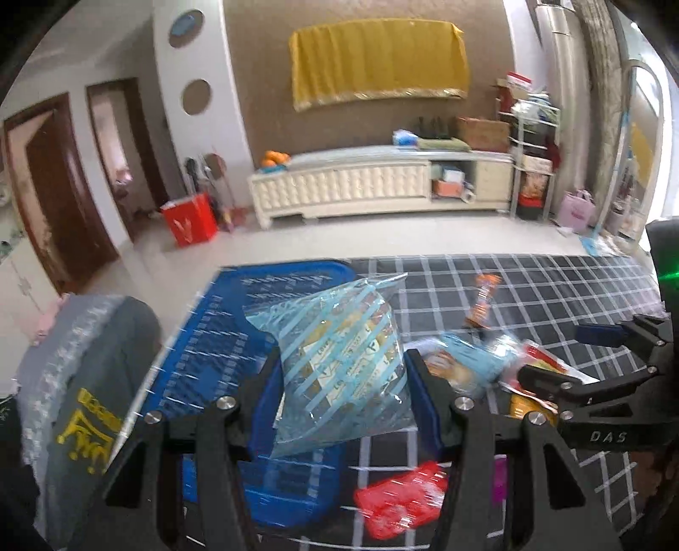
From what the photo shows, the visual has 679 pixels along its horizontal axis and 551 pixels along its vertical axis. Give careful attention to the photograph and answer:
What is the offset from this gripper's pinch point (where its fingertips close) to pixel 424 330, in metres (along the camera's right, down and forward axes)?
(0.118, 0.033, 0.232)

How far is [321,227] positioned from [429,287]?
129.5 cm

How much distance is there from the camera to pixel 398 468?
0.712 feet

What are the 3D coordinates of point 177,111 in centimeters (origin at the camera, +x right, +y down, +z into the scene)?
(-135.1, -140.4, 144.3)

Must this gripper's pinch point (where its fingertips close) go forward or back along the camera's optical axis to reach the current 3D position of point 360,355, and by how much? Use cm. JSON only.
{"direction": "back", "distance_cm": 2.6}

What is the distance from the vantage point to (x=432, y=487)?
0.189 metres

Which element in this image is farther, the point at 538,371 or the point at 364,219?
the point at 364,219

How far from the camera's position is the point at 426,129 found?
58.57 inches

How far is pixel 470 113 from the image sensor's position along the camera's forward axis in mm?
1390

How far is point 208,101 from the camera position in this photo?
142.4 centimetres

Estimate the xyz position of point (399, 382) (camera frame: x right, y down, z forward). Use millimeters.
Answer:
(23, 41, 101)

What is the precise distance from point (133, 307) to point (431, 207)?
1.641 metres

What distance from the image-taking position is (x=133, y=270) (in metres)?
1.700

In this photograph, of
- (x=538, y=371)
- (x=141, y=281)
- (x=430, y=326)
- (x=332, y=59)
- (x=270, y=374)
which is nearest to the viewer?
(x=270, y=374)

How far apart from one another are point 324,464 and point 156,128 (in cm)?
366.2

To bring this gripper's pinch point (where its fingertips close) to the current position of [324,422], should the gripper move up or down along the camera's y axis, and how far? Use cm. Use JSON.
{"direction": "down", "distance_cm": 2.5}

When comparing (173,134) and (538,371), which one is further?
(173,134)

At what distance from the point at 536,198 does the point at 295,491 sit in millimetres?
1957

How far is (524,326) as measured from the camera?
0.327 metres

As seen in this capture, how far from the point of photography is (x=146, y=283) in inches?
58.32

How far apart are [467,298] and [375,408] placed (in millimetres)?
357

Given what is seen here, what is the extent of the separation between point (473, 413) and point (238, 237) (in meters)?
1.886

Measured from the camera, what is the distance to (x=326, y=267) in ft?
0.951

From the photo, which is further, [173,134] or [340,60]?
[173,134]

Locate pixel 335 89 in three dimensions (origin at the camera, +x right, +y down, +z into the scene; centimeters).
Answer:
(-4.8, -126.4, 134.9)

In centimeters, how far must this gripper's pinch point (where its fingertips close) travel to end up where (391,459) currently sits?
18.8

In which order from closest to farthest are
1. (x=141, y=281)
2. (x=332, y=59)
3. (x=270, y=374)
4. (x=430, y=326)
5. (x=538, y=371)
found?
(x=270, y=374) < (x=538, y=371) < (x=430, y=326) < (x=332, y=59) < (x=141, y=281)
